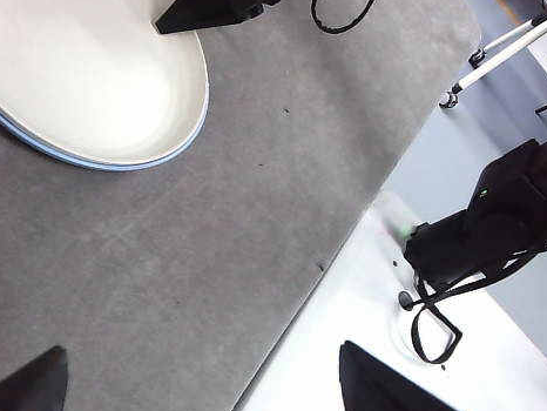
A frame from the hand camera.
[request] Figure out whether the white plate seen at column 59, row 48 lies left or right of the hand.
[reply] It's left for the white plate seen at column 59, row 48.
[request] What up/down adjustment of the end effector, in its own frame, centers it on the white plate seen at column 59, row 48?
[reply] The gripper should go 5.8 centimeters up.
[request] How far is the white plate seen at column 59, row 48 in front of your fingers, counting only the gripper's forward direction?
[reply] I'd say 32.4 centimeters.
